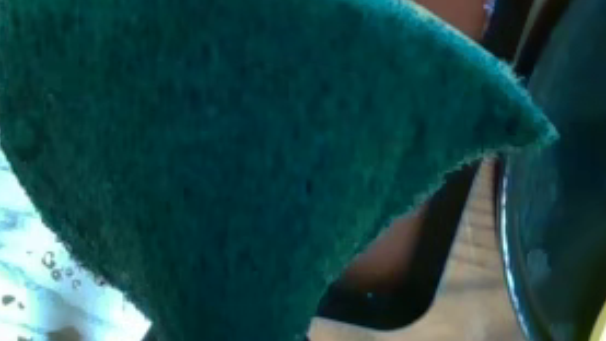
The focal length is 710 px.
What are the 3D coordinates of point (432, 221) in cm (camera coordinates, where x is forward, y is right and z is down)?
(38.6, 6.6, 2.6)

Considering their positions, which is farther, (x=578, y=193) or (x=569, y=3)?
(x=578, y=193)

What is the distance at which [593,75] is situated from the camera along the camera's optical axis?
1.292 feet

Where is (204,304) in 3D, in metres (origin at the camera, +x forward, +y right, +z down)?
(0.071, -0.010, 0.013)

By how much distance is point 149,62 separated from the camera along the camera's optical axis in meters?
0.063

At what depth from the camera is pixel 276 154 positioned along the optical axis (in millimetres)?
67

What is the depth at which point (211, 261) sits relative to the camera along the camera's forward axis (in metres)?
0.070

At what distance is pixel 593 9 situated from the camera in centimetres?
38.0

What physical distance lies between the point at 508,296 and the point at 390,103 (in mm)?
380

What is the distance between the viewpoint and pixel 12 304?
37.3 cm

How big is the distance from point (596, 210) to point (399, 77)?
1.257ft

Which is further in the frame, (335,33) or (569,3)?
(569,3)

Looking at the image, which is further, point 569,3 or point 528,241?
point 528,241

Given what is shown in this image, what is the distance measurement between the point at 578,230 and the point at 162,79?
0.395 meters

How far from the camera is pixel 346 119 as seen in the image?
0.067 m

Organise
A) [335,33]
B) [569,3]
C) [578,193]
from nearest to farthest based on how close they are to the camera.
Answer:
[335,33] < [569,3] < [578,193]

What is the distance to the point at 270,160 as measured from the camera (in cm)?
6.7

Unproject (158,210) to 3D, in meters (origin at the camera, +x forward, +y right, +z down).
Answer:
(0.068, -0.014, 0.004)

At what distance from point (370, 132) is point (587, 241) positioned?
1.272ft

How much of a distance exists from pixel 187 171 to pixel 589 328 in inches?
16.59

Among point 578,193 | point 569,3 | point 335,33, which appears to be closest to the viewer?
point 335,33

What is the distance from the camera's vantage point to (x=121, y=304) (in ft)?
1.261

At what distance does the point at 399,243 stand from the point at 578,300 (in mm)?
117
